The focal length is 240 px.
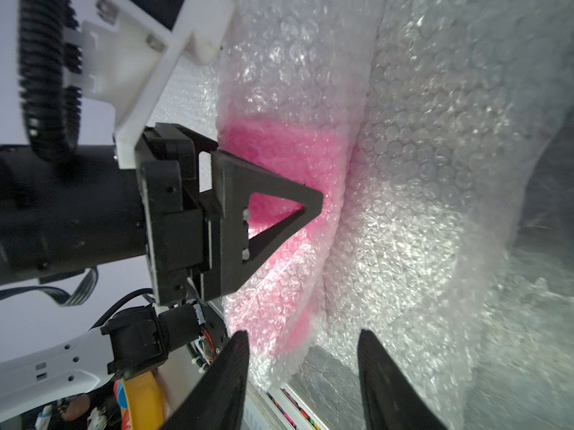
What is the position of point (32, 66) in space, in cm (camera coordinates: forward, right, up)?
(7.7, -7.7, 4.2)

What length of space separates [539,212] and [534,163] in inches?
0.93

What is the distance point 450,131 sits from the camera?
14.0cm

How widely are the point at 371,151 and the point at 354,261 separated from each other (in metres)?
0.08

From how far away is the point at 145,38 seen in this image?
9.0cm

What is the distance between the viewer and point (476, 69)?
12.7cm

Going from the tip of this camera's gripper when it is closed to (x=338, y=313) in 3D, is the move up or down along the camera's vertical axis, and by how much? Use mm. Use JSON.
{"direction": "down", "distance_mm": 35}

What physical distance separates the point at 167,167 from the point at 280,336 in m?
0.14

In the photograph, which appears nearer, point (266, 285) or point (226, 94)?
point (226, 94)

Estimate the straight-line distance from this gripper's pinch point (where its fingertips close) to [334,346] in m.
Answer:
0.15

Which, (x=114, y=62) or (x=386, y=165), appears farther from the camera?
(x=386, y=165)

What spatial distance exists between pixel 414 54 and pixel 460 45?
0.03 metres

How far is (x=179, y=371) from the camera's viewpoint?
0.57 m

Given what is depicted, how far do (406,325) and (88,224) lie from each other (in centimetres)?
19.6

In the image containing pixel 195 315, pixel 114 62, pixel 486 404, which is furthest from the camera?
pixel 195 315

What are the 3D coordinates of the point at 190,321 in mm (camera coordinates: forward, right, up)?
(424, -162, -168)

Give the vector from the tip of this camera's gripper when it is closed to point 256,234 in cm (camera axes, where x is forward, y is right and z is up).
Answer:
(5.1, -2.4, 3.8)

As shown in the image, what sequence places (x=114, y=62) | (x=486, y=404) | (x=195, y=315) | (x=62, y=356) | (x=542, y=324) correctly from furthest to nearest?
(x=195, y=315) → (x=62, y=356) → (x=486, y=404) → (x=542, y=324) → (x=114, y=62)

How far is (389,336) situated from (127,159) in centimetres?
20.1

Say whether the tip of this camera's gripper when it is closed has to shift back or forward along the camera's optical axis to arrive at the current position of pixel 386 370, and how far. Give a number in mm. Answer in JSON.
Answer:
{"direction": "back", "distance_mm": 25}

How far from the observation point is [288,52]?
0.388 ft

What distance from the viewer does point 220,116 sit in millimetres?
132

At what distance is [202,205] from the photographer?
11.0 cm

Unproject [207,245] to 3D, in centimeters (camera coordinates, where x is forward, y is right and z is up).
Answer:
(10.9, -3.4, -1.3)

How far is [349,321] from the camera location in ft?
0.69

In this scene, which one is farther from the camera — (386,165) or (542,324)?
(386,165)

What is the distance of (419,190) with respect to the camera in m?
0.16
